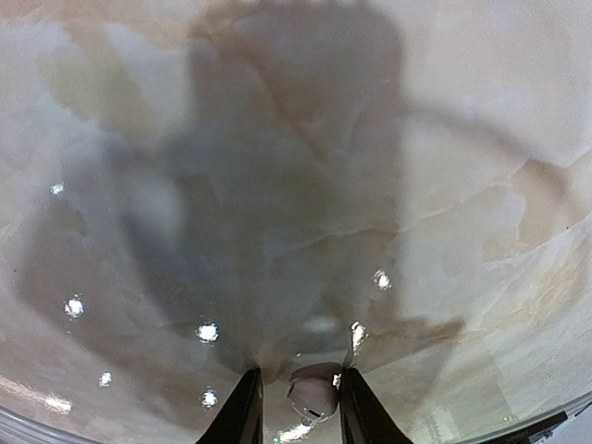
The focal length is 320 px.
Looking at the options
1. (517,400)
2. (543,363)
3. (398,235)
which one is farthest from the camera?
(517,400)

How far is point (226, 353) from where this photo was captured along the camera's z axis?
86mm

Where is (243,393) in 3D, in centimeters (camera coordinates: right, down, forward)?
(-1.4, 4.7, 7.6)

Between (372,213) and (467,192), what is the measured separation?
0.023 metres

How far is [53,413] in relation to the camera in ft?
0.381

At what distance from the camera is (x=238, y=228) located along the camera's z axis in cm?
6.4

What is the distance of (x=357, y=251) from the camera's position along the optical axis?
69 mm

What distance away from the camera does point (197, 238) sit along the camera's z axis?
2.54 inches

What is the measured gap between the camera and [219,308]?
76 mm

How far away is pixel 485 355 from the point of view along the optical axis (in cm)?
10.4

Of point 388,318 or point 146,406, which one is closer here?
point 388,318

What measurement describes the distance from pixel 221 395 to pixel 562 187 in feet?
0.421

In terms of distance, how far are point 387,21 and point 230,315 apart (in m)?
0.074

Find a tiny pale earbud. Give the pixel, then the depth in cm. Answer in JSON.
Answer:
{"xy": [314, 393], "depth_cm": 9.1}

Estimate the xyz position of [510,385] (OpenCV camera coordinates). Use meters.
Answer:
(0.116, 0.089, 0.128)

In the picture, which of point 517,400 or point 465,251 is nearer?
point 465,251

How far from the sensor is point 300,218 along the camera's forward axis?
6.4cm

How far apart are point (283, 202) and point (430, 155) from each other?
0.031 m
